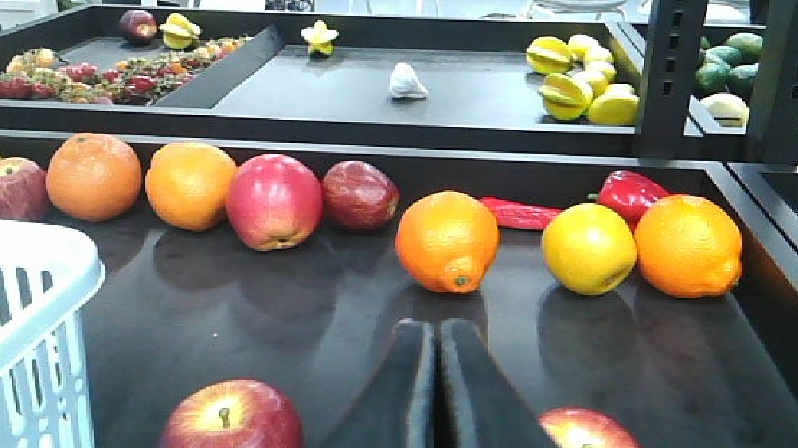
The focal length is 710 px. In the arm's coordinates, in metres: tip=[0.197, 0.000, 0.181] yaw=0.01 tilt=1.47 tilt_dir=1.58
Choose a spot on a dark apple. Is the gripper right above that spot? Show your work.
Dark apple: at (231, 442)
Where the gripper would land: below the picture
Offset right in the picture ≈ -0.102 m
Offset up in the picture ≈ 0.188 m
Picture right, in the arm's axes = (cos(yaw), sin(yaw)) = (cos(0.01), sin(0.01)) = (1.000, 0.010)
Picture up, in the arm's axes = (-sin(yaw), cos(yaw)) = (-0.010, 1.000)
Move = offset right * picture right + offset up * picture up = -0.102 * (1.000, 0.010) + 0.188 * (-0.010, 1.000) = (-0.104, 0.187) m
Goal = tip + move = (0.197, 0.000) + (-0.104, 0.187) = (0.093, 0.187) m
Distance to move = sqrt((-0.104)^2 + 0.187^2) = 0.214 m
Lined up (within 0.02 m)? 0.214 >= 0.02, so no
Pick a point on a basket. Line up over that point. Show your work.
Basket: at (39, 270)
Where the gripper would land: below the picture
Offset right in the picture ≈ -0.229 m
Offset up in the picture ≈ 0.268 m
Picture right, in the arm's axes = (cos(yaw), sin(yaw)) = (cos(0.01), sin(0.01)) = (1.000, 0.010)
Picture up, in the arm's axes = (-sin(yaw), cos(yaw)) = (-0.010, 1.000)
Move = offset right * picture right + offset up * picture up = -0.229 * (1.000, 0.010) + 0.268 * (-0.010, 1.000) = (-0.232, 0.266) m
Goal = tip + move = (0.197, 0.000) + (-0.232, 0.266) = (-0.035, 0.266) m
Distance to move = sqrt((-0.232)^2 + 0.266^2) = 0.353 m
Lined up already (within 0.02 m)? 0.353 >= 0.02, so no
